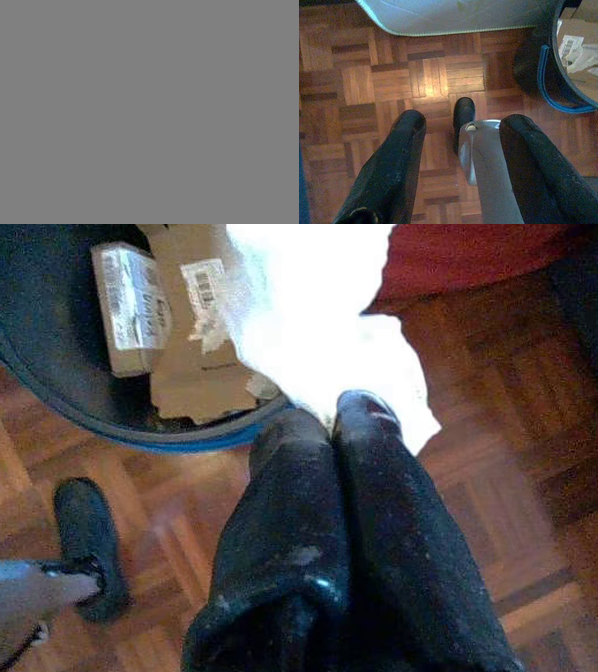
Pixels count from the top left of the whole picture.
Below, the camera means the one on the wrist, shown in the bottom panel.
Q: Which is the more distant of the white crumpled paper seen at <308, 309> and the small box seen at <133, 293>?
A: The small box
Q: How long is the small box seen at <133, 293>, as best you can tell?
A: 5.0 inches
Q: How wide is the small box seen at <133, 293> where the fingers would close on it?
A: 2.5 inches
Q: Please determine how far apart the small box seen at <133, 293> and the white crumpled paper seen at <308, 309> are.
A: 16.4 inches
